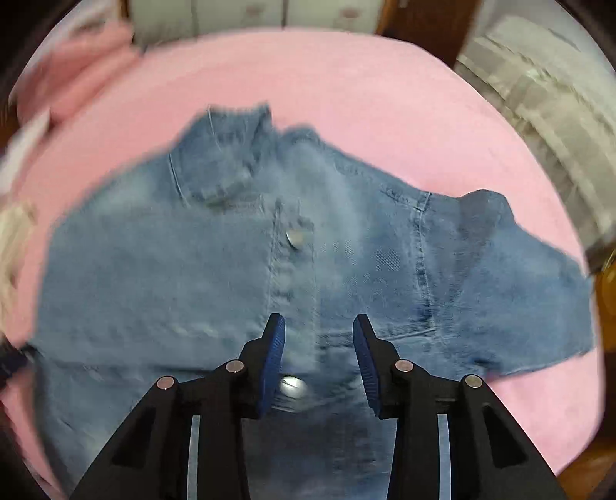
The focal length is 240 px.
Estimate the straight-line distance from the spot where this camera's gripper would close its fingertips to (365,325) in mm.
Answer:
33

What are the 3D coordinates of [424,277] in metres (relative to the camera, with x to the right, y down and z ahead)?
(0.120, 0.018, 0.230)

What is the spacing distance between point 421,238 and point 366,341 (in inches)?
7.65

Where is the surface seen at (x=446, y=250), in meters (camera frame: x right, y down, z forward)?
(0.158, -0.011, 0.244)

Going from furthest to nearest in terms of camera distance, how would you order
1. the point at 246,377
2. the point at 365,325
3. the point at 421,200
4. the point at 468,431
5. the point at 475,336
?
the point at 421,200 > the point at 475,336 > the point at 365,325 > the point at 246,377 > the point at 468,431

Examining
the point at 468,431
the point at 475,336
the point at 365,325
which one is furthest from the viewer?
the point at 475,336

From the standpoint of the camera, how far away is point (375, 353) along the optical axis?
89mm

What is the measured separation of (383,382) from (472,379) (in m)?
0.036

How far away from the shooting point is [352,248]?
234 millimetres

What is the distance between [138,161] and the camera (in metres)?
0.253

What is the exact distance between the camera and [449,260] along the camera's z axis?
0.782 ft

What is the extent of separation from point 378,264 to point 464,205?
0.173 m

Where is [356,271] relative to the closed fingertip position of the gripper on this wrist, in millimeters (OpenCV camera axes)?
(43, -25, 96)

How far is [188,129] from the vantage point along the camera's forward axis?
0.283m

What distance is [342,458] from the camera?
14.3 centimetres

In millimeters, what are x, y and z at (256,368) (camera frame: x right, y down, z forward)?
(-21, 41, 81)

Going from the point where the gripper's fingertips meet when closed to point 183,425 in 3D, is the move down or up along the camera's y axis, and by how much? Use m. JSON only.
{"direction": "down", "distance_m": 0.021}

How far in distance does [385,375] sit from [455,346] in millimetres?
180

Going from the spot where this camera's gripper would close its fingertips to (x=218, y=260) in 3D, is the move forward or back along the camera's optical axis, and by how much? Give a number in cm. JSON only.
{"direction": "forward", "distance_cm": 8.2}

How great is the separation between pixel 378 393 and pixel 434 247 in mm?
220

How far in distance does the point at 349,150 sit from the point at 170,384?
1.059ft

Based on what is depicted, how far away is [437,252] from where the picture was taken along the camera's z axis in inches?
9.59

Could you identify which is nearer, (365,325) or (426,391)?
(426,391)

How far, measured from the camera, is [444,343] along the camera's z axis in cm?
20.1

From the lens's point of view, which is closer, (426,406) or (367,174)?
(426,406)

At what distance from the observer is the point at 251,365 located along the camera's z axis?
3.25 inches
